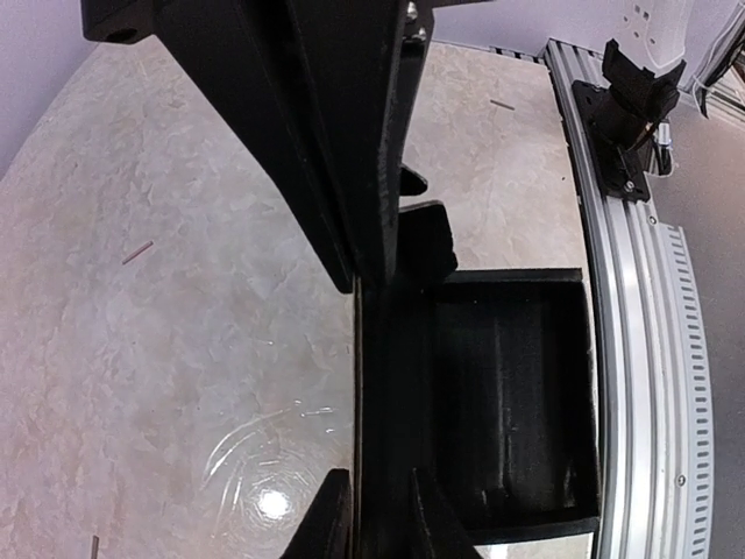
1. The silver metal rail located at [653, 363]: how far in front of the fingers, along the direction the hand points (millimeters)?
189 millimeters.
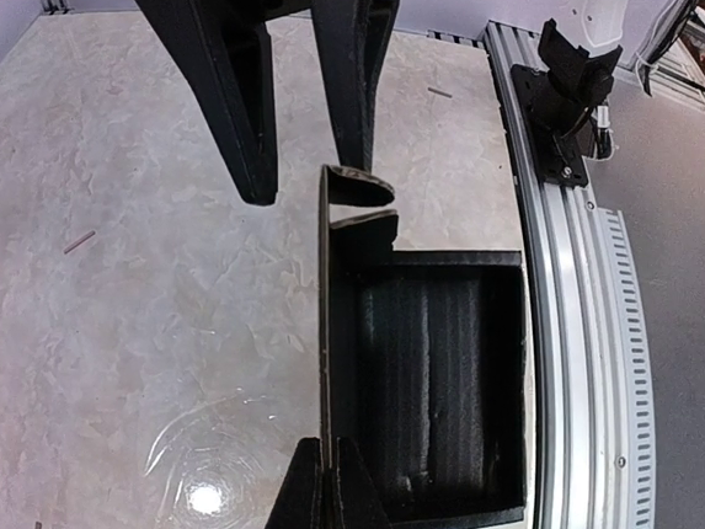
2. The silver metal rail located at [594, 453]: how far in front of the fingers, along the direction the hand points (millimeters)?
123 millimeters.
